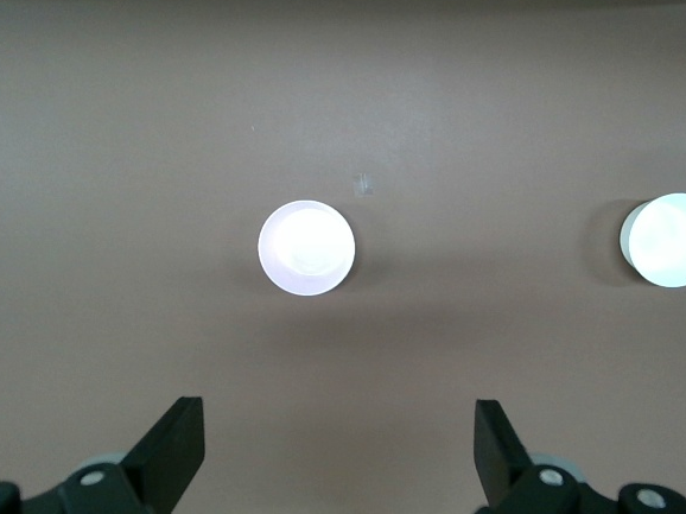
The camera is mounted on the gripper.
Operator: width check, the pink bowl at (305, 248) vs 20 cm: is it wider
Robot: no
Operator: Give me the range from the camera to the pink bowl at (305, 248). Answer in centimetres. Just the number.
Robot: 60.7
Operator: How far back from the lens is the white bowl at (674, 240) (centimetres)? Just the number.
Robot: 59.7
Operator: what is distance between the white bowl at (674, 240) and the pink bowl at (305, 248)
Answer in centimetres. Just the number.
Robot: 48.4
